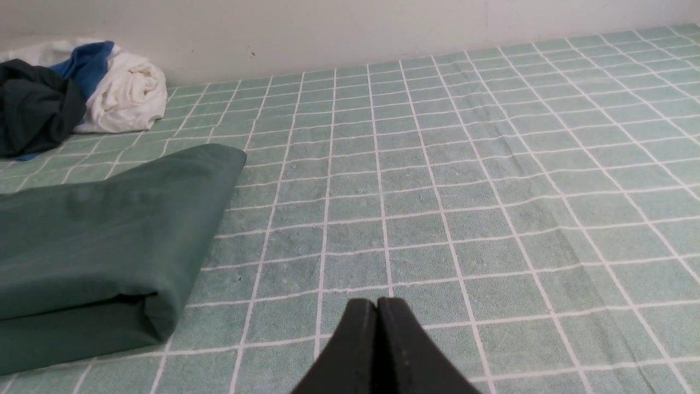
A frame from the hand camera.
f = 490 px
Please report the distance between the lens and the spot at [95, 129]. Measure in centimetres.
63.2
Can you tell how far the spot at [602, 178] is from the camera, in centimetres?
41.8
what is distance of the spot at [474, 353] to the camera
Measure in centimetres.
28.6
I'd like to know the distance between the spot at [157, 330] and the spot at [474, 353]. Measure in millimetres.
197
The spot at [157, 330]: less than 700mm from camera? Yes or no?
yes
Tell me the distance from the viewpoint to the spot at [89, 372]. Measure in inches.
12.1
